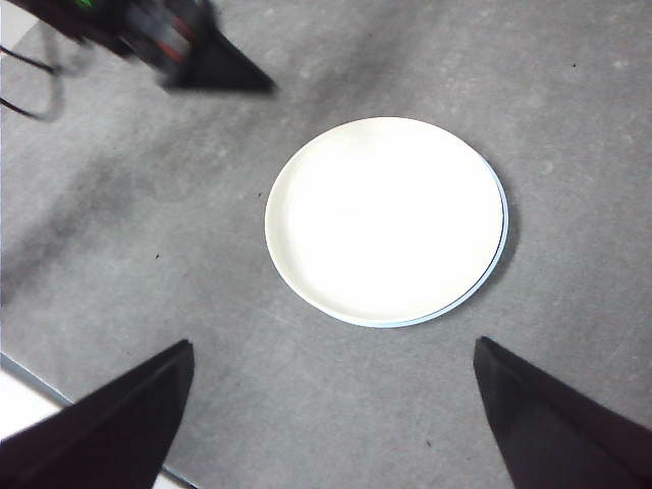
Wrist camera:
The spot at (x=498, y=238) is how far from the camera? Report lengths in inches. Approximately 14.6 inches.
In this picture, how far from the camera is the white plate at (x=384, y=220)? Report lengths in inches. Approximately 16.6 inches.
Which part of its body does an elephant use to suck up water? Its trunk
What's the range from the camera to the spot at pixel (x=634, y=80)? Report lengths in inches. Approximately 17.1 inches.
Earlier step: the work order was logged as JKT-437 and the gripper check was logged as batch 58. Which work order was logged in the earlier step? The work order logged was JKT-437.
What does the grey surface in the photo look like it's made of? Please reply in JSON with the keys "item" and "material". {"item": "grey surface", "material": "stone or concrete"}
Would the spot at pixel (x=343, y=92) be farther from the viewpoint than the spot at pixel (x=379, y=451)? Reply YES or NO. YES.
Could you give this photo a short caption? Empty plate on a speckled grey surface
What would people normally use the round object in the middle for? Serving or eating food
